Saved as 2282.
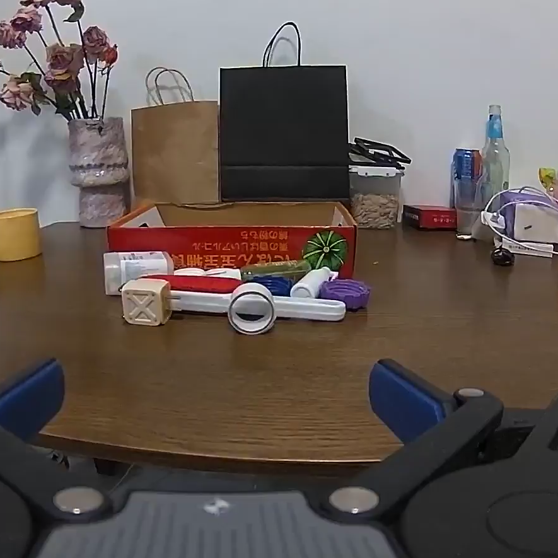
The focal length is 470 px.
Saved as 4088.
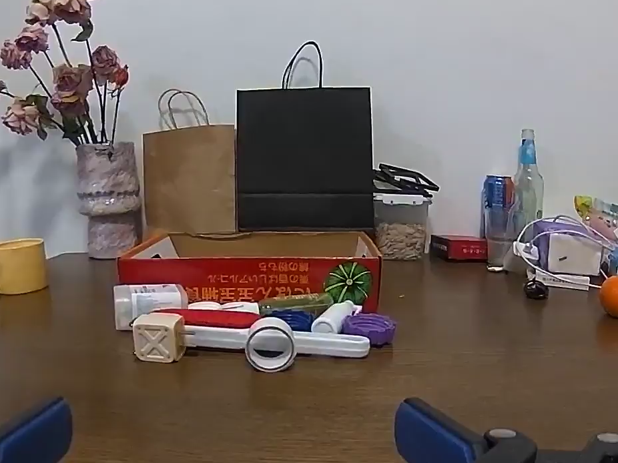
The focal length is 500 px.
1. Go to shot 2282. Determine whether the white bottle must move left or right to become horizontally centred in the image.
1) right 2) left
1) right
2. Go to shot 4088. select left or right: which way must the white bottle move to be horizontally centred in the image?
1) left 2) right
2) right
